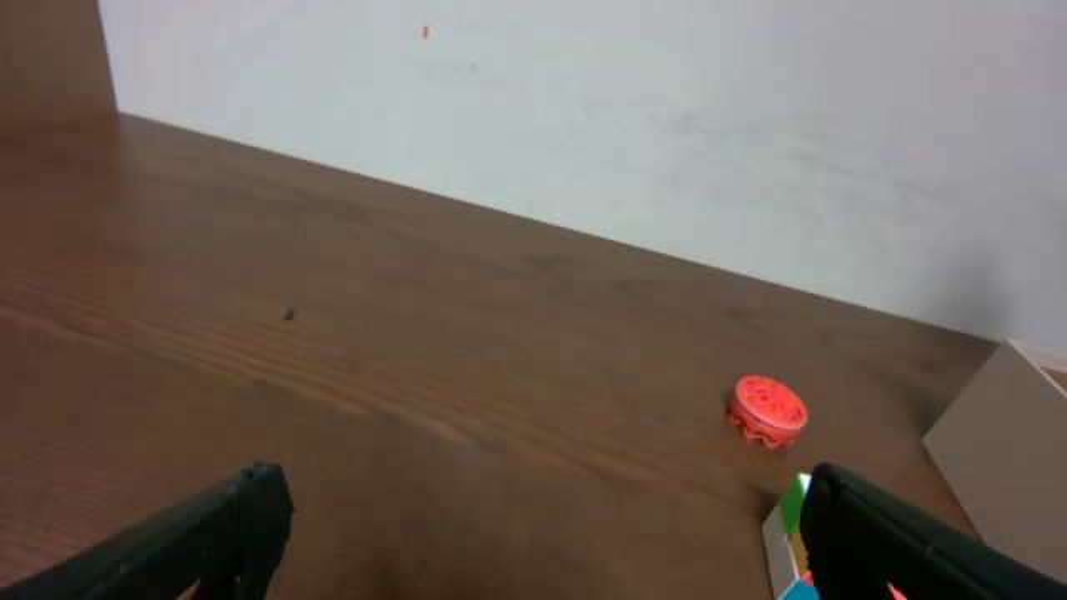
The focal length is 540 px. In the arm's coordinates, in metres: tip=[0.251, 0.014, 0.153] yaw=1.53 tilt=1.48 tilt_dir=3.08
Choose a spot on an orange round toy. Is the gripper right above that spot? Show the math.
Orange round toy: pixel (769, 410)
Spot straight below the gripper: below the image
Error right in the image ≈ 0.199 m
Error up in the image ≈ 0.217 m
Image right, in the arm's axes = (cos(yaw), sin(yaw)) = (cos(1.53), sin(1.53)) = (0.041, 0.999)
Image up, in the arm's axes = (-sin(yaw), cos(yaw)) = (-0.999, 0.041)
Move = error right × image right + error up × image up = 0.199 × (0.041, 0.999) + 0.217 × (-0.999, 0.041) = (-0.209, 0.208) m
New position = tip + move = (0.251, 0.014) + (-0.209, 0.208) = (0.042, 0.222) m
Distance to move = √((-0.209)² + 0.208²) = 0.295 m
Lined up (within 0.02 m)? 0.295 ≥ 0.02, so no
